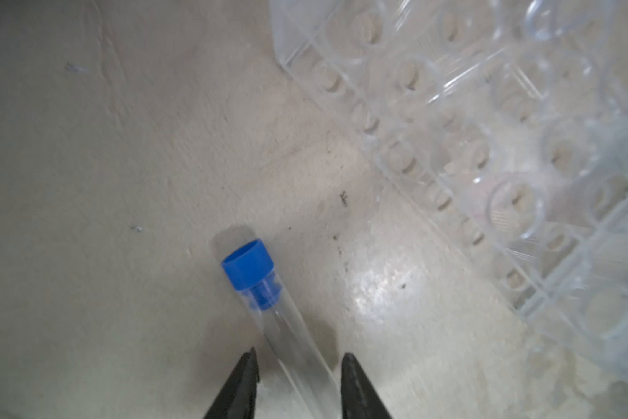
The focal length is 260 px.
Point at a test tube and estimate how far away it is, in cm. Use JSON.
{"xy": [254, 278], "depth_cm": 9.0}
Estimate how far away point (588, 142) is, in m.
0.09
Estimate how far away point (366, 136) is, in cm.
9.2
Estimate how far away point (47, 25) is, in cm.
8.5
